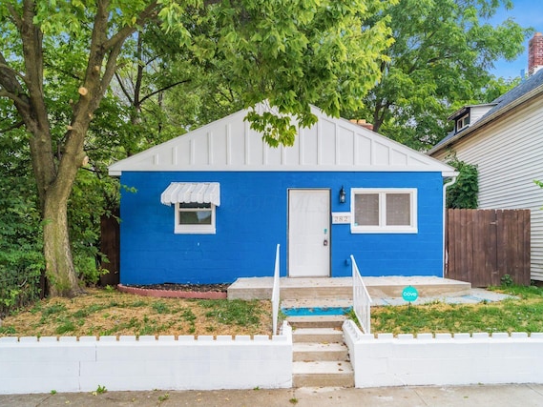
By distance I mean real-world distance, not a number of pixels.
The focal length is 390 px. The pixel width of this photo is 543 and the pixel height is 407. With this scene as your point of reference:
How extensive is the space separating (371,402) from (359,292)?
1826mm

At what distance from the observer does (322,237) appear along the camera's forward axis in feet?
27.0

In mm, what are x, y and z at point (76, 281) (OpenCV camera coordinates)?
(-3358, 1351, 6648)

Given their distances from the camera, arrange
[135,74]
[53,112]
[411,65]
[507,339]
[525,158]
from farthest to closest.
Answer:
[411,65] > [135,74] > [525,158] > [53,112] > [507,339]

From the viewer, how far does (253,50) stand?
5.37 m

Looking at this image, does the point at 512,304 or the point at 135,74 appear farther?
the point at 135,74

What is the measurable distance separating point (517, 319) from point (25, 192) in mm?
8384

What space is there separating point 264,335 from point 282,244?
150 inches

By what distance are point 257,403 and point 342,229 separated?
4808 millimetres

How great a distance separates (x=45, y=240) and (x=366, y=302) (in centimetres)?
513

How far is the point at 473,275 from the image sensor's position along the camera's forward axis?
28.8ft

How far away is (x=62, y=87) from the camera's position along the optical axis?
29.3ft

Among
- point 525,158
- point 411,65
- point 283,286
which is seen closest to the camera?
point 283,286

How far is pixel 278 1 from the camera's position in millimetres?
4875

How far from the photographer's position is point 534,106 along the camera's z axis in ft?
31.9

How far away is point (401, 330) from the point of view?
5017mm

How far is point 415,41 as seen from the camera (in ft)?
59.6

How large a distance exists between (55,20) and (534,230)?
1085 cm

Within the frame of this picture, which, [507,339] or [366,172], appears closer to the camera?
[507,339]

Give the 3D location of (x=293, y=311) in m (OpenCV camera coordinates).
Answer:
(0.35, 1.70, 6.09)

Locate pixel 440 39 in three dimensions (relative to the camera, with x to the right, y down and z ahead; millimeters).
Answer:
(7587, -7369, 17322)

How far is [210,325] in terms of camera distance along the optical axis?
5.14 metres

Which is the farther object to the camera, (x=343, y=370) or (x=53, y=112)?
(x=53, y=112)
